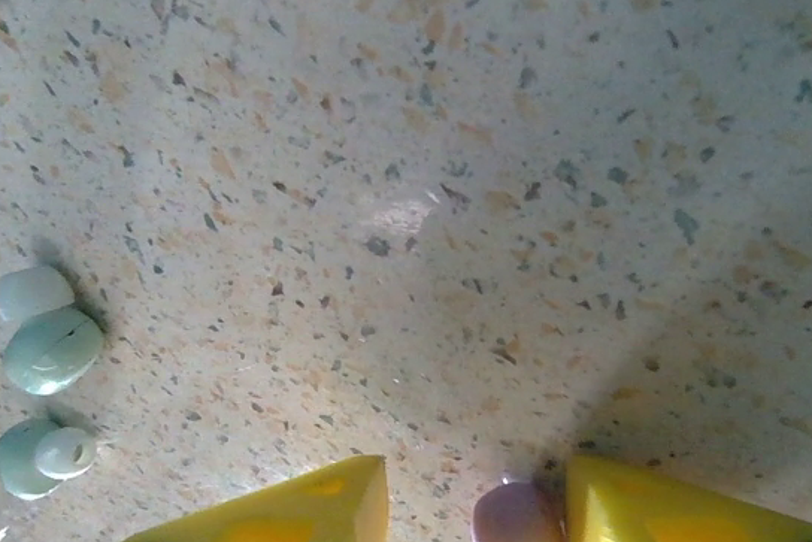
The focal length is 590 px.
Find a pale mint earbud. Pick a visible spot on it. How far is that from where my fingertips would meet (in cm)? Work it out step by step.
Where the fingertips would meet: at (475, 485), depth ≈ 9.3 cm
Pale mint earbud: at (57, 344), depth ≈ 11.0 cm
Ahead = object depth − fingertip depth = 11.0 − 9.3 = 1.7 cm
Right of the fingertips ≈ -8.0 cm
Down from the fingertips ≈ -2.0 cm
Distance = √(ahead² + right² + down²) = √(1.7² + (-8.0)² + (-2.0)²) = 8.4 cm
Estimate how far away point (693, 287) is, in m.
0.071
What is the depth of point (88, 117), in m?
0.093
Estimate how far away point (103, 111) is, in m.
0.091
